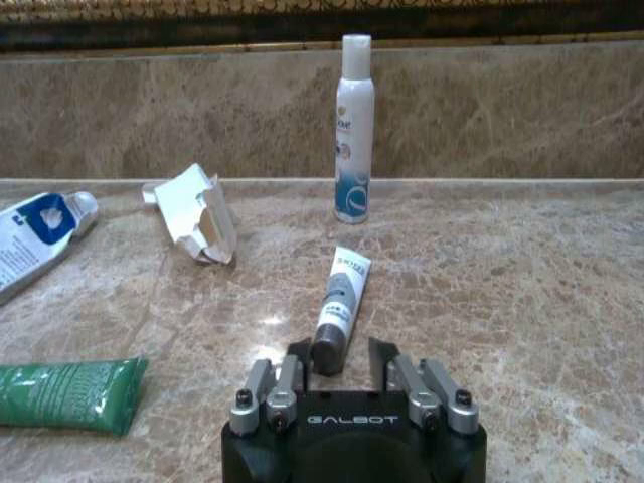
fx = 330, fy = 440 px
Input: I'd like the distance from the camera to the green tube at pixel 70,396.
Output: 188 mm.
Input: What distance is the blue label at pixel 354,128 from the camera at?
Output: 321 mm.
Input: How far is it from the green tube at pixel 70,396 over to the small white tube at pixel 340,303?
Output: 170 mm.
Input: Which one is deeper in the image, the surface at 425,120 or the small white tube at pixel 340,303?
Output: The surface at 425,120.
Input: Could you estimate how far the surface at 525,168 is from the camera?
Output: 408 mm.
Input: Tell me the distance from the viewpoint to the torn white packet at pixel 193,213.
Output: 310 mm.
